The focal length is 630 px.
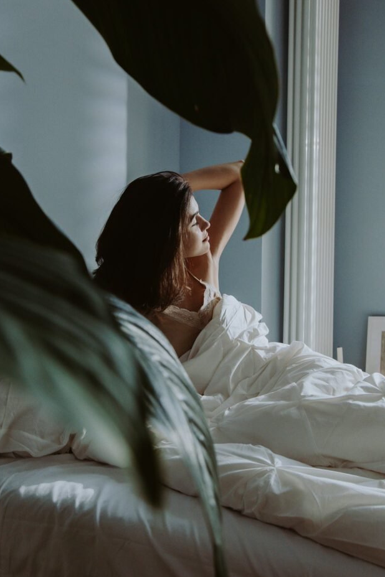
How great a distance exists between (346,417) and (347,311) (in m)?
2.62

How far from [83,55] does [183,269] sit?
3.00 ft

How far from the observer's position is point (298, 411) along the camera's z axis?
1322 millimetres

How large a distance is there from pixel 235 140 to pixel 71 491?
91.8 inches

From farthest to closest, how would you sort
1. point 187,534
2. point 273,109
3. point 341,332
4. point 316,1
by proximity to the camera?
point 341,332, point 316,1, point 187,534, point 273,109

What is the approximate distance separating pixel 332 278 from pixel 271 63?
11.7 feet

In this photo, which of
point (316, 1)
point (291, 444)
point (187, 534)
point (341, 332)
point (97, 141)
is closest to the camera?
point (187, 534)

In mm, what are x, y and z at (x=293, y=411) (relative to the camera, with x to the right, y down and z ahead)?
(213, 261, 1324)

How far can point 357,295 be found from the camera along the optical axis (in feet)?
12.4

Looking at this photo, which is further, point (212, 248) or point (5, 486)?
point (212, 248)

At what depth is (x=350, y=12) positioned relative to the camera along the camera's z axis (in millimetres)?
3806

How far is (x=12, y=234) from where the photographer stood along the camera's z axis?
1.05 ft

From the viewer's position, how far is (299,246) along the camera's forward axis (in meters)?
3.32

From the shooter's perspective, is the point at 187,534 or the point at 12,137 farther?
the point at 12,137

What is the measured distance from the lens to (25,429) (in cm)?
133

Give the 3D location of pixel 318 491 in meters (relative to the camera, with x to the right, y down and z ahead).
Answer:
(0.21, 0.34, 1.06)

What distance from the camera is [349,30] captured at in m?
3.81

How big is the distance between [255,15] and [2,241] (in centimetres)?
15

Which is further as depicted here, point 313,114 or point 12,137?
point 313,114

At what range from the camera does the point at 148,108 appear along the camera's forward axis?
9.41ft

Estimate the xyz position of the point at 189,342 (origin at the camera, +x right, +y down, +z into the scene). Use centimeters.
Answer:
(-1, 17, 200)

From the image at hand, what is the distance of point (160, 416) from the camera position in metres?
0.21

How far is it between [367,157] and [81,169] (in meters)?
2.11
